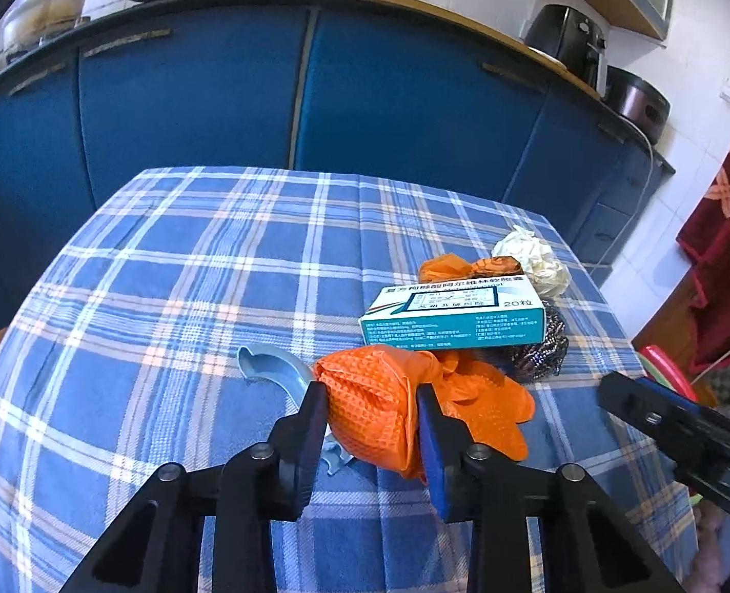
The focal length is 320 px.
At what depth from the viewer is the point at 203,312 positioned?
177mm

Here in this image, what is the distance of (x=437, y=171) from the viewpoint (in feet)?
1.86

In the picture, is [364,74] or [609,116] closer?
[364,74]

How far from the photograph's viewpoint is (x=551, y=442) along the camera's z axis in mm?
152

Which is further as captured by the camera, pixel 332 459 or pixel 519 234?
pixel 519 234

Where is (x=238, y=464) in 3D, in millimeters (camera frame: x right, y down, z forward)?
(-33, 42, 68)

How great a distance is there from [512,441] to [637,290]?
4.168ft

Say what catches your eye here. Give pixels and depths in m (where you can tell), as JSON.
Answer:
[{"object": "orange glove", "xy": [381, 410], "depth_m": 0.105}, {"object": "steel scourer", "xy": [545, 348]}, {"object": "plaid tablecloth", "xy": [150, 277], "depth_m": 0.188}]

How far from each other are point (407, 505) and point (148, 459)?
0.12m

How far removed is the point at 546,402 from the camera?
0.17 metres

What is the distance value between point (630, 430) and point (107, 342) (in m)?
0.37

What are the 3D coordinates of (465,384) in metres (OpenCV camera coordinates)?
(0.049, 0.043, 0.146)

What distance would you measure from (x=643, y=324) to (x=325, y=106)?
1.32 metres

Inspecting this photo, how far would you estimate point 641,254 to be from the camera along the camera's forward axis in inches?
34.55

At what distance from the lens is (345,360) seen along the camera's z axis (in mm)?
119

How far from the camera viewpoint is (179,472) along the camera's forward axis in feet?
0.20

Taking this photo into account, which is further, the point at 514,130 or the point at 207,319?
the point at 514,130

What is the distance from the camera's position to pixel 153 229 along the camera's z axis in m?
0.23
